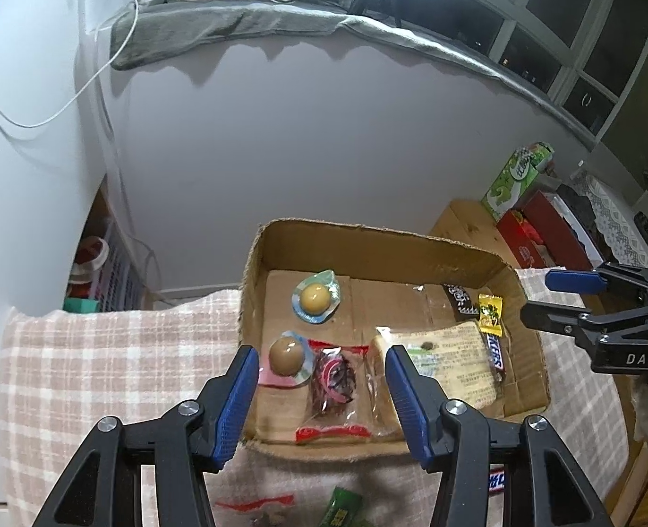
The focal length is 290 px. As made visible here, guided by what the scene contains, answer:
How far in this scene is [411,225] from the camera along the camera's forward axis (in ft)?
3.002

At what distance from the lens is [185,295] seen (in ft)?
2.974

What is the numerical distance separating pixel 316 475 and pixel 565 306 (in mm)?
205

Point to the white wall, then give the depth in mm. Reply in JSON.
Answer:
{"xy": [328, 142], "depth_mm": 594}

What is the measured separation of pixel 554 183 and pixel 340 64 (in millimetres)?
788

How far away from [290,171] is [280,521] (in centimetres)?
63.3

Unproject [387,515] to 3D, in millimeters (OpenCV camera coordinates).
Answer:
(50, 194, 158)

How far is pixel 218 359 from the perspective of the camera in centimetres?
20.9

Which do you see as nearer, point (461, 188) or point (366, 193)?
point (366, 193)

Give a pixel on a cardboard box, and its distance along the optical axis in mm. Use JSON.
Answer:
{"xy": [374, 241], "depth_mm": 247}

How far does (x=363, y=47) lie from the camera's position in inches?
16.76

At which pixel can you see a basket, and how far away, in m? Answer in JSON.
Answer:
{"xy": [91, 275], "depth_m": 0.460}

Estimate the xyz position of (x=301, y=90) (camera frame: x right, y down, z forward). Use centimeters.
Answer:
(-4.2, -32.8, 48.2)

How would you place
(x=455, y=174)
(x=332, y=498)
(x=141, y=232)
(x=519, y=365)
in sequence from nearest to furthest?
(x=332, y=498), (x=519, y=365), (x=141, y=232), (x=455, y=174)

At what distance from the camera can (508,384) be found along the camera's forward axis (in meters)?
0.230

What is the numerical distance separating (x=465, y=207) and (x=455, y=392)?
81.1cm

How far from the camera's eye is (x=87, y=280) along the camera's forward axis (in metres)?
0.457

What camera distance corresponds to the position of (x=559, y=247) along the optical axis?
2.161 ft

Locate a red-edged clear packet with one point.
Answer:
(334, 382)

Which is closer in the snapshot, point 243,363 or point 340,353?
point 243,363

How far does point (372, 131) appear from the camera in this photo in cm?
59.4
